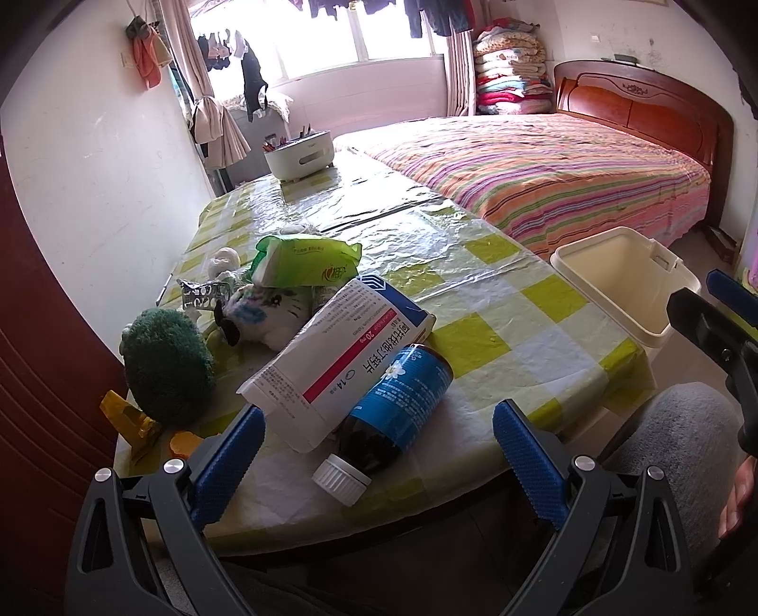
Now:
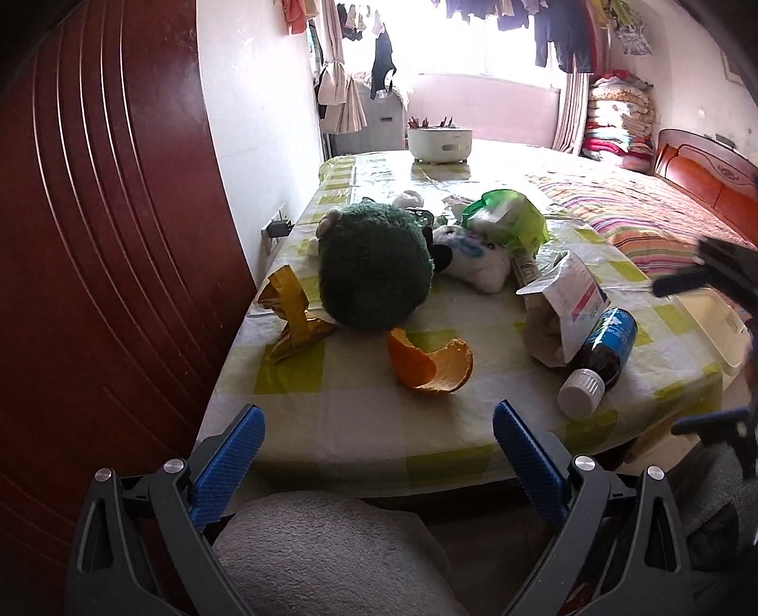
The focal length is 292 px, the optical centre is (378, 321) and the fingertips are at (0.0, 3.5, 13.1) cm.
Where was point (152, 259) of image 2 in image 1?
[42, 403]
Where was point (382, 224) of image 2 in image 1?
[145, 341]
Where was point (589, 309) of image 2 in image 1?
[364, 360]
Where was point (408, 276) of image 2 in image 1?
[177, 383]
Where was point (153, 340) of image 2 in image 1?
[69, 465]
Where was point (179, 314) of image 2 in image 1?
[79, 437]
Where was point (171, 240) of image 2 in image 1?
[48, 381]
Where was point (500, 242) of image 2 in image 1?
[286, 291]
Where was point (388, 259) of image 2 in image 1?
[156, 373]
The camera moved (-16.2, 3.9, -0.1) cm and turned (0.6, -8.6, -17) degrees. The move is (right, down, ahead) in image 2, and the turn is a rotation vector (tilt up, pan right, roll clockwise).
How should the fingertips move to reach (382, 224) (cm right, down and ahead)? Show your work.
Match in image 1: (145, 341)
Lens distortion: too large to triangulate
Estimated depth ≈ 21.0 cm
Right of the camera ≈ 0.2 cm
Down from the camera ≈ -7.2 cm
Offset = (right, down, depth) − fingertips = (0.2, -7.2, 21.0) − (0.0, 3.5, 13.1) = (0.2, -10.7, 7.9) cm
Would the fingertips close on that exact spot? no
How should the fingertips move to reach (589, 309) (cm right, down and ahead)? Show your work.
Match in image 1: (364, 360)
Lens distortion: too large to triangulate
Estimated depth ≈ 19.3 cm
Right of the camera ≈ 17.2 cm
Down from the camera ≈ -1.0 cm
Offset = (right, down, depth) − fingertips = (17.2, -1.0, 19.3) − (0.0, 3.5, 13.1) = (17.2, -4.5, 6.2) cm
Would the fingertips close on that exact spot? no
